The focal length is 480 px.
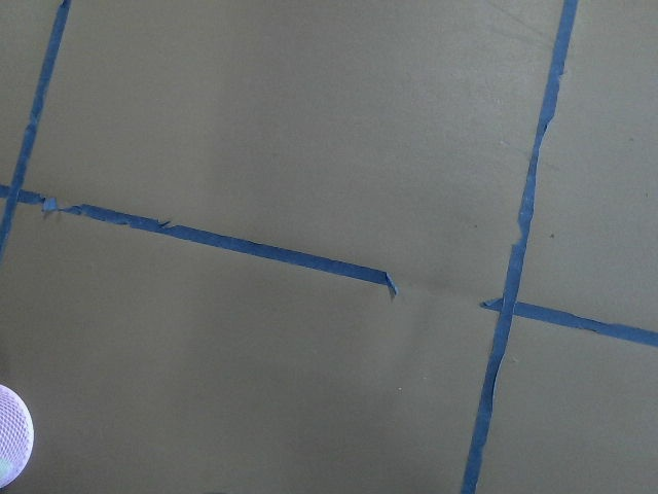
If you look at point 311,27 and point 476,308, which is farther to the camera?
point 311,27

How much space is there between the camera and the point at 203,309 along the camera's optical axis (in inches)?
14.40

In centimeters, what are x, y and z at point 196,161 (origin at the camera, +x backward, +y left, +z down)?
(-37.6, 10.6, -6.7)

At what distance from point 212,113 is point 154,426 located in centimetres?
24.6

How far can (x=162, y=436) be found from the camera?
1.181ft

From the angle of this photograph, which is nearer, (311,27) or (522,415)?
(522,415)

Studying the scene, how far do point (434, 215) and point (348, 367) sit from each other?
0.429 ft

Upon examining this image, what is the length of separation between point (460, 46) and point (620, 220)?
0.177 metres

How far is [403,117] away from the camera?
0.366m

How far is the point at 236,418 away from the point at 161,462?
0.067 m

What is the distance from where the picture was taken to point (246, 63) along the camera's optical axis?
0.380 metres

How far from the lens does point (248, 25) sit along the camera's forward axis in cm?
38.3

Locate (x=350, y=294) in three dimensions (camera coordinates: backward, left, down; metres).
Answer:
(-0.358, -0.015, 0.037)

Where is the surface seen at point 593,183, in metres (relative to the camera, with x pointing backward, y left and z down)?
(-0.350, -0.194, -0.046)

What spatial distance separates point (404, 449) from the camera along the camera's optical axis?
34.5cm

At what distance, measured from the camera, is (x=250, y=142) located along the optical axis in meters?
0.374

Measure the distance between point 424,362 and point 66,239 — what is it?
0.296 meters

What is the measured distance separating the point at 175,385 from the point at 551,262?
29.6cm

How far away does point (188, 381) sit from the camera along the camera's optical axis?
362mm

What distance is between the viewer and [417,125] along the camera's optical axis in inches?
14.35
